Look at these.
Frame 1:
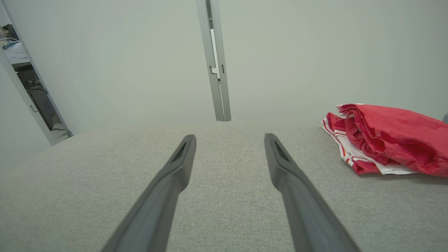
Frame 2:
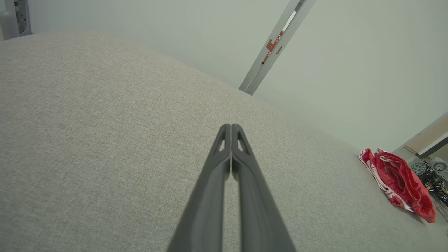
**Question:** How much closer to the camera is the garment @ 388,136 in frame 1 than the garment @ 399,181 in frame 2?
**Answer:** 187 mm

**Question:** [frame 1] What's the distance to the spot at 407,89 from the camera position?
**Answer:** about 658 mm

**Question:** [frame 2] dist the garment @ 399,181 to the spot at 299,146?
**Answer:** about 318 mm

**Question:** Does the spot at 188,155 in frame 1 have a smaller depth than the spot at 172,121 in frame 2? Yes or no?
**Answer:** yes

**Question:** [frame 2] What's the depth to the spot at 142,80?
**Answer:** about 314 mm

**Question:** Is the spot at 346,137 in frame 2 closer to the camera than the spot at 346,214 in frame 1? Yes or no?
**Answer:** no

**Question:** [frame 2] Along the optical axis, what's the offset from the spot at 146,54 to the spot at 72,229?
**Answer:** about -269 mm

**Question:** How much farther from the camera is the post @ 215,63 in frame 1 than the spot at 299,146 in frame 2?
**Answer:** 361 mm

